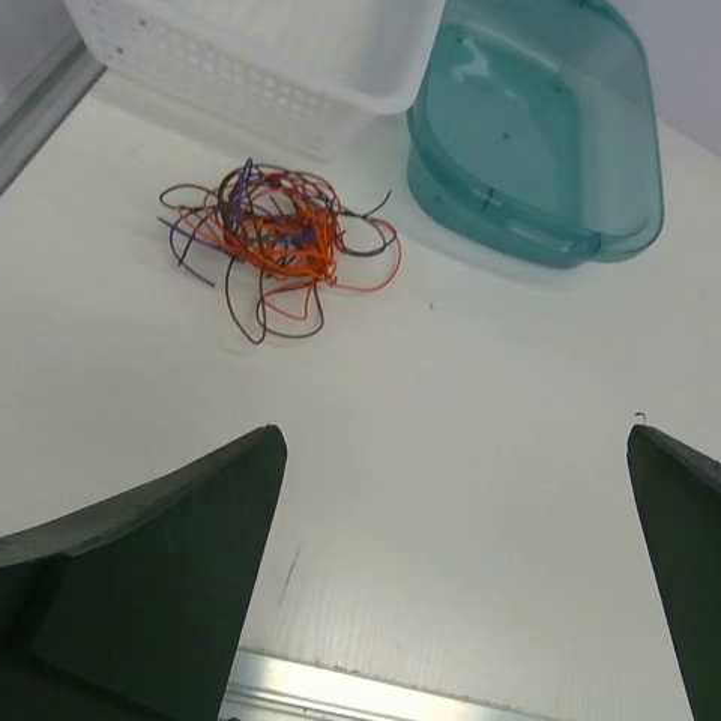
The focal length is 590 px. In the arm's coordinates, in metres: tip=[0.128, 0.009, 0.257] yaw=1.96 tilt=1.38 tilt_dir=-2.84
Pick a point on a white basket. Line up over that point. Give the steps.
White basket: pixel (298, 71)
Where the gripper would land: (268, 577)
Error right in the image ≈ -0.039 m (measured in the arm's xy plane; from this camera angle, the point appears right of the landing spot)
Error up in the image ≈ 0.299 m
Image right, in the arm's axes = (cos(yaw), sin(yaw)) = (cos(1.96), sin(1.96)) = (-0.379, 0.925)
Image up, in the arm's axes = (-sin(yaw), cos(yaw)) = (-0.925, -0.379)
Move = error right * image right + error up * image up = -0.039 * (-0.379, 0.925) + 0.299 * (-0.925, -0.379) = (-0.262, -0.149) m
Goal = tip + move = (0.128, 0.009) + (-0.262, -0.149) = (-0.134, -0.140) m
Length of the move = sqrt((-0.262)^2 + (-0.149)^2) = 0.301 m
Lined up to begin with (within 0.02 m)? 0.301 >= 0.02, so no
